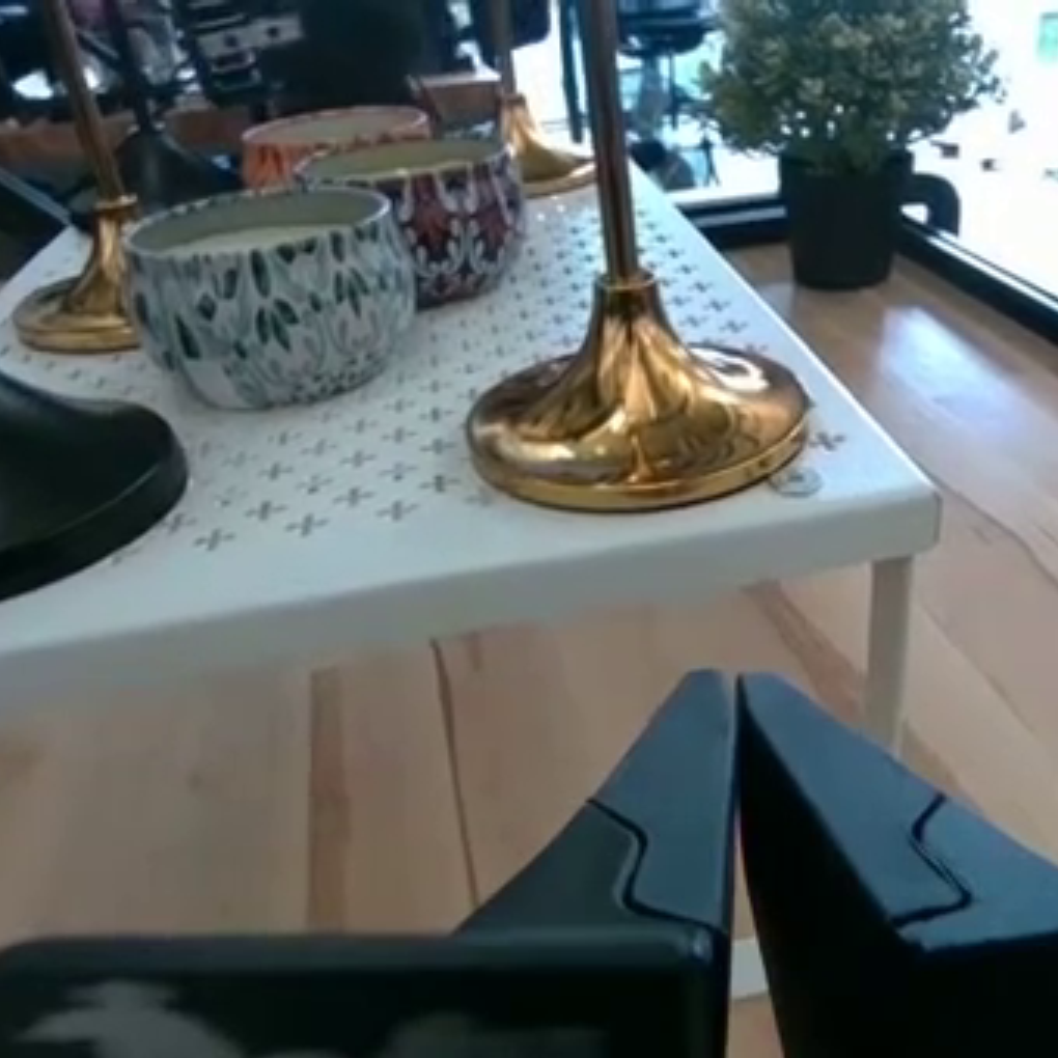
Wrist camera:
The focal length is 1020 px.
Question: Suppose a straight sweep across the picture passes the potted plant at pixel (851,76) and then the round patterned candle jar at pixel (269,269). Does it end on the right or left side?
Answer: Left.

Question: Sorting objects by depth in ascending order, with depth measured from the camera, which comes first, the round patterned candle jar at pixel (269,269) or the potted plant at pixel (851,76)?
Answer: The round patterned candle jar.

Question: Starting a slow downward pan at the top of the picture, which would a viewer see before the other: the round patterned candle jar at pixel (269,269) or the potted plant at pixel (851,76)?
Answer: The potted plant.

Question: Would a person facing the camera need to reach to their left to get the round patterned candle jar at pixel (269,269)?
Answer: No.

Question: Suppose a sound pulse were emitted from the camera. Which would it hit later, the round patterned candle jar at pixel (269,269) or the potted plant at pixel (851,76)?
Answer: The potted plant.

